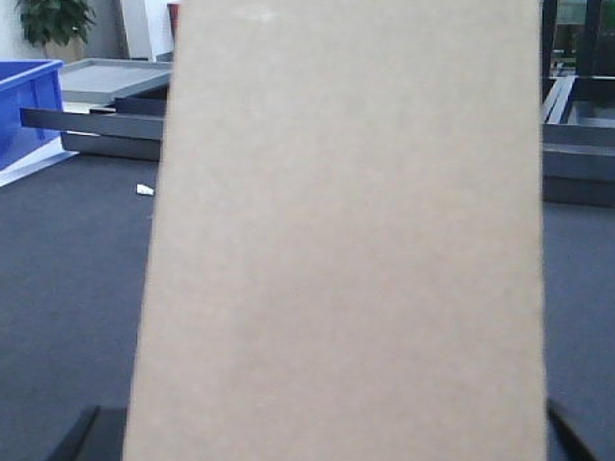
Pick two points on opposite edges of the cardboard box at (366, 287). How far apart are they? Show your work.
Actual size: about 4.9 cm
Edges: (146, 287), (543, 287)
Size in pixels = 543 - 146 = 397 px
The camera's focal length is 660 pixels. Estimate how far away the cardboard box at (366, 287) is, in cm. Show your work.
Depth = focal length * actual size / size in pixels = 660 * 4.9 / 397 = 8.1 cm
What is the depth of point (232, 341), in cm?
8.2
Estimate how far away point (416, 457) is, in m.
0.080
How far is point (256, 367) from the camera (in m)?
0.081
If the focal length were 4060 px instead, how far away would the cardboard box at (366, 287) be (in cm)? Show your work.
Depth = focal length * actual size / size in pixels = 4060 * 4.9 / 397 = 50.1 cm
